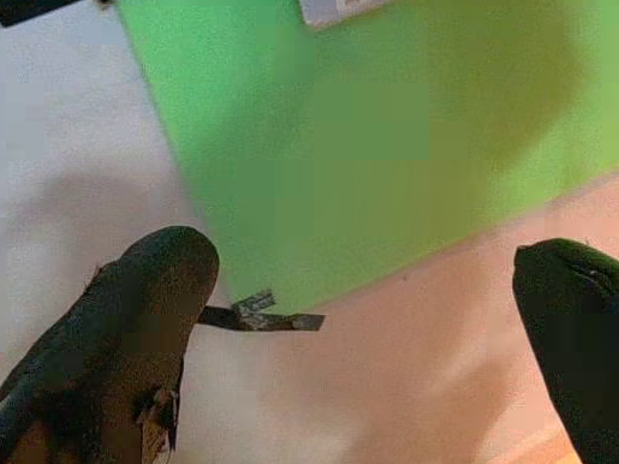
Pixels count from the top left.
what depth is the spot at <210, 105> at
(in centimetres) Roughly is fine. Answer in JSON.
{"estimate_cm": 26}
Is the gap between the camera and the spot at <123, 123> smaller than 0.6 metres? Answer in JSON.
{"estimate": true}
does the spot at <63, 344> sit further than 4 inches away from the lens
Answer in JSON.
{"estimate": false}
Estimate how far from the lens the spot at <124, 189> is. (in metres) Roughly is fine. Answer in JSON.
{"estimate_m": 0.27}
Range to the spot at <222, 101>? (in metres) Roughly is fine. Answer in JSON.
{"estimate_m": 0.27}
